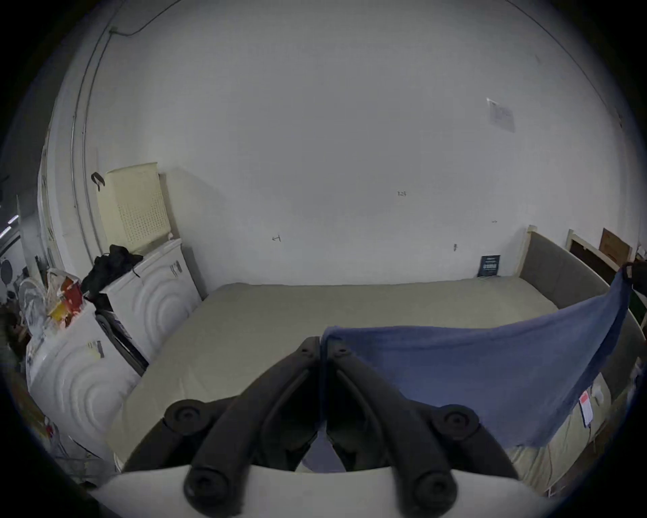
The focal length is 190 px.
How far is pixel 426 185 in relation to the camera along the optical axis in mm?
788

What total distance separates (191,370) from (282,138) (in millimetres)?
1046

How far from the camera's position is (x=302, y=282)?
1.081 m

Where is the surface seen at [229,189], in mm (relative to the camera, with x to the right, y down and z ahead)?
(-498, -370, 883)

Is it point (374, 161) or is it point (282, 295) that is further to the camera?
point (282, 295)

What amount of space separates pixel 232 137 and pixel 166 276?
801mm

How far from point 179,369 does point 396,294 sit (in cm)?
102.4

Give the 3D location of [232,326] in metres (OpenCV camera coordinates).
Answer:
(-0.408, 0.296, 0.760)

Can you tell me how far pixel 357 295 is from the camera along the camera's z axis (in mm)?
922

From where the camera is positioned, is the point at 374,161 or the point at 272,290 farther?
the point at 272,290

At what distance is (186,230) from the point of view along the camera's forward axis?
3.323 ft

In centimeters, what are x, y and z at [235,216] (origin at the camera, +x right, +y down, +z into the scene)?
(-48.0, -23.5, 94.7)

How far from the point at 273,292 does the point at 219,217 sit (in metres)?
0.524

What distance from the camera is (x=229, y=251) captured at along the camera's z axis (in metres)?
1.046

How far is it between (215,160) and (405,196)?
0.985 metres

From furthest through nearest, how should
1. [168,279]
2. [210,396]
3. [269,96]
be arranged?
[168,279], [269,96], [210,396]

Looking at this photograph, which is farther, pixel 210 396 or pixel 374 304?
pixel 374 304

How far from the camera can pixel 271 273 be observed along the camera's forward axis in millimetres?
1075

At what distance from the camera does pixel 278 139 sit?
76.0cm

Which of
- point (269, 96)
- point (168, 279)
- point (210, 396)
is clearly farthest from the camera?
point (168, 279)

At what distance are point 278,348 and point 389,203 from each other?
2.579ft

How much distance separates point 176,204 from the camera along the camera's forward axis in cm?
94.1

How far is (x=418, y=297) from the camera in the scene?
0.846 meters
